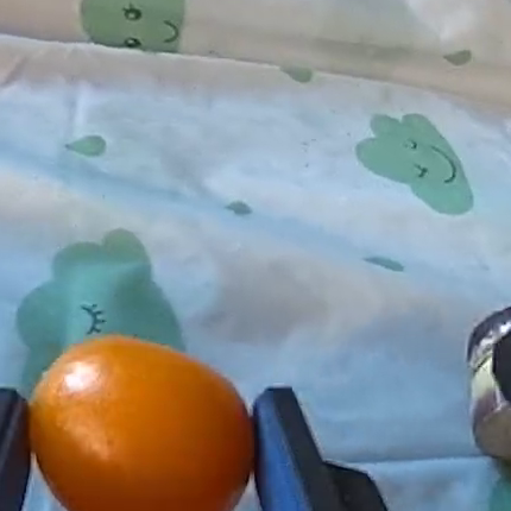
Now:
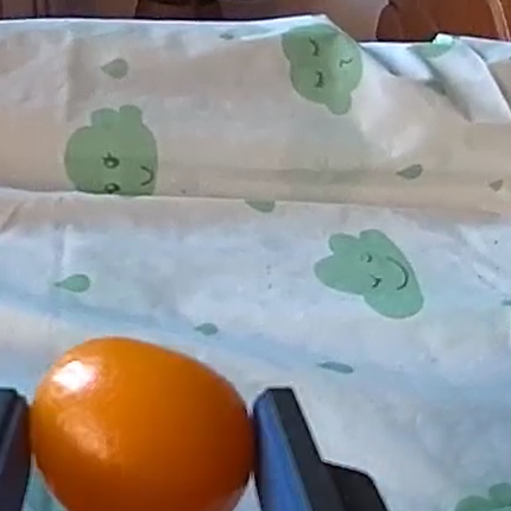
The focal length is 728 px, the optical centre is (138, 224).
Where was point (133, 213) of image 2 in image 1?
[156, 71]
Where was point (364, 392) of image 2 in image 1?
[412, 298]
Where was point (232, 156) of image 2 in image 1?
[267, 19]
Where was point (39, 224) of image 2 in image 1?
[50, 76]
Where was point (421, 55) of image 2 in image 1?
out of view
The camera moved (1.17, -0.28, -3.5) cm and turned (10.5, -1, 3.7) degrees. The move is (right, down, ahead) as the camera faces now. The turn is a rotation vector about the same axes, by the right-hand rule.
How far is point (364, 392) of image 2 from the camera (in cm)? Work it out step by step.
In image 1: (412, 298)
Lens distortion: too large to triangulate
Depth ≈ 22.9 cm
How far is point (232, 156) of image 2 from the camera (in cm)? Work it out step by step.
In image 1: (267, 19)
Lens distortion: too large to triangulate
Depth ≈ 34.8 cm
